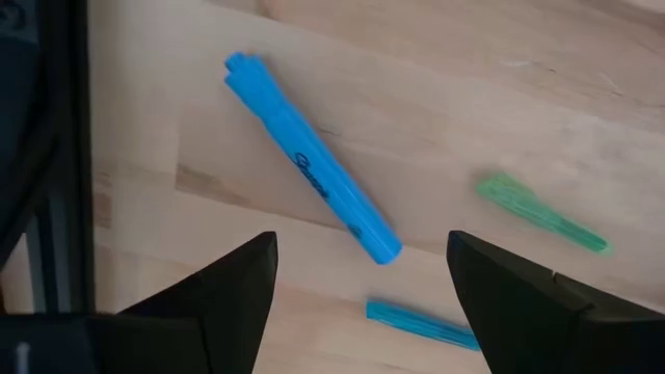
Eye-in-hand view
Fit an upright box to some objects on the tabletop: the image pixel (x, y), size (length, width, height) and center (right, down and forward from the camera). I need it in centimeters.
- blue highlighter marker: [248, 76], [12.0, 1.8, 1.7], [-0.5, -1.1, 16.1] cm

